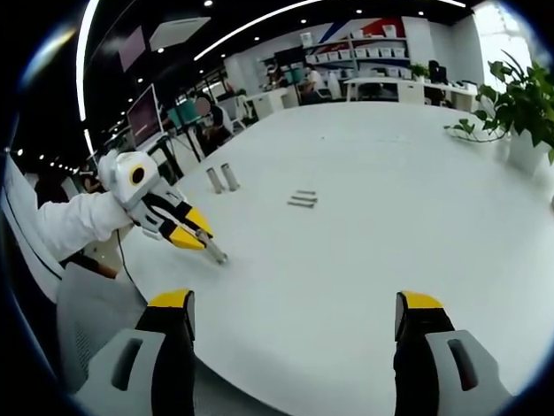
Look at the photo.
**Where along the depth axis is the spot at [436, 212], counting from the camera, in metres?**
Maybe 0.209 m.

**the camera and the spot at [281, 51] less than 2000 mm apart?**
No

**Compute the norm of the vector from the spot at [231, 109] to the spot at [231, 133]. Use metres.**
Straight line: 0.485 m.

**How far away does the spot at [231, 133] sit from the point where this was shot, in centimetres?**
I'd say 240.1 cm.

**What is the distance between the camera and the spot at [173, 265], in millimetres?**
Close to 297 mm.

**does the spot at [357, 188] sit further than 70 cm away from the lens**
No

